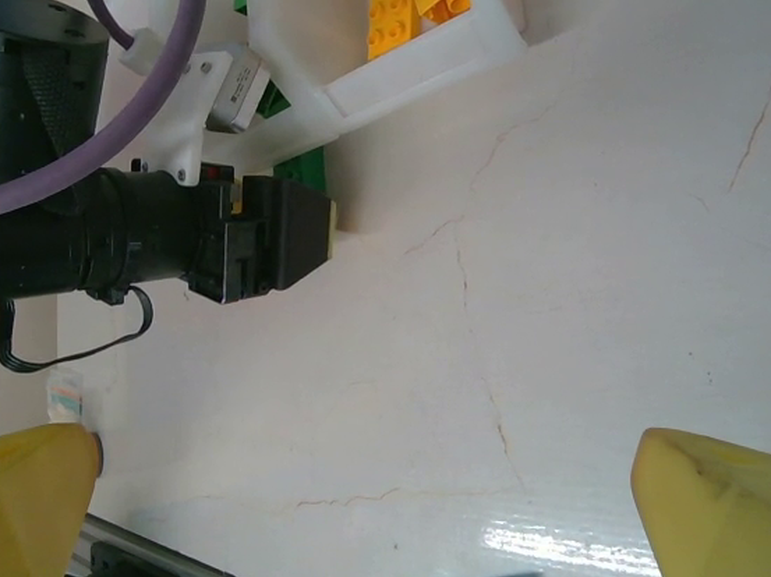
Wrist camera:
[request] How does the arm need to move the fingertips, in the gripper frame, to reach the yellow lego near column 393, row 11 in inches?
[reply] Roughly 0.7 inches to the right, 2.3 inches up and 10.4 inches forward.
